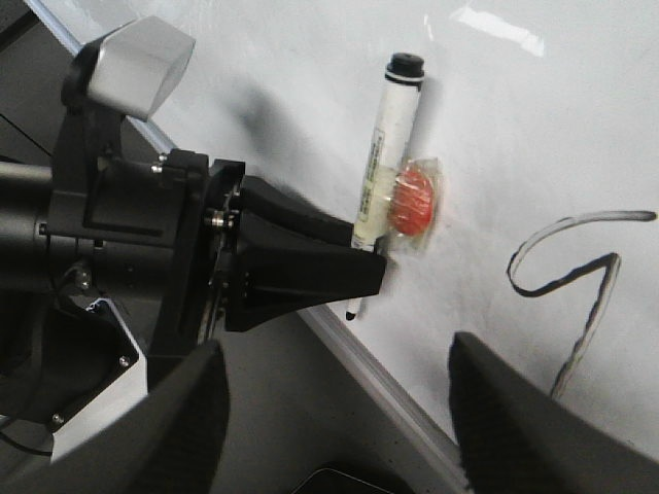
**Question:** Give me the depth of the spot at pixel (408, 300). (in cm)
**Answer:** Close to 25.4 centimetres.

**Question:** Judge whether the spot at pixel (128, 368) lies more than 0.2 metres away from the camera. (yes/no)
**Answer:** yes

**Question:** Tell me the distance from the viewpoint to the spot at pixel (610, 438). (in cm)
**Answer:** Close to 6.9 centimetres.

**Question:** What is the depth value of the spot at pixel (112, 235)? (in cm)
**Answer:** 19.8 centimetres, roughly.

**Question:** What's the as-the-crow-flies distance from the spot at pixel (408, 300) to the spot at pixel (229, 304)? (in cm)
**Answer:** Around 9.1 centimetres, point to point.

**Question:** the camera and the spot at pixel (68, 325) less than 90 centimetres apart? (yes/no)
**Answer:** yes

